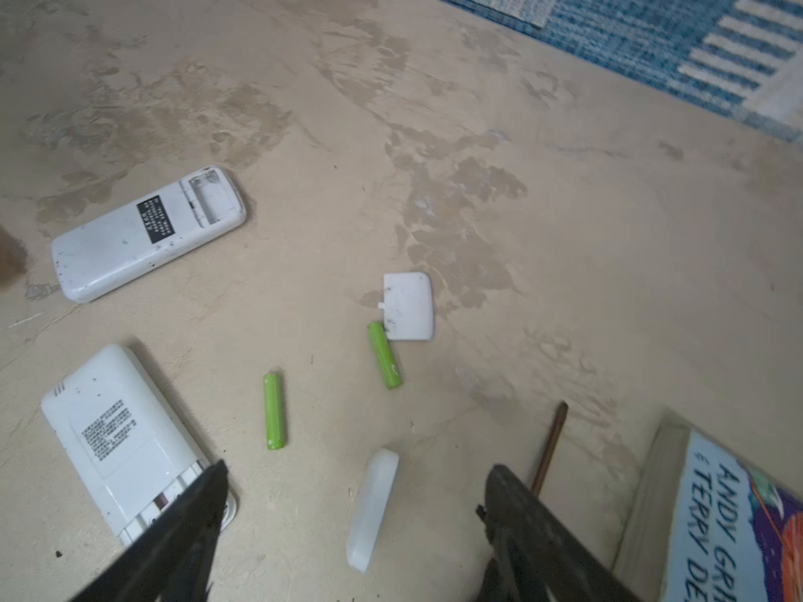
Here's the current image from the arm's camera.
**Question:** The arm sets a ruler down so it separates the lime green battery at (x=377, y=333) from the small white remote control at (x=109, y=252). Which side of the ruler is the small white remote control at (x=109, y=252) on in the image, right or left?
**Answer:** Left

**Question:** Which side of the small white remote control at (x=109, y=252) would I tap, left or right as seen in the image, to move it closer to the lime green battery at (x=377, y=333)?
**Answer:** Left

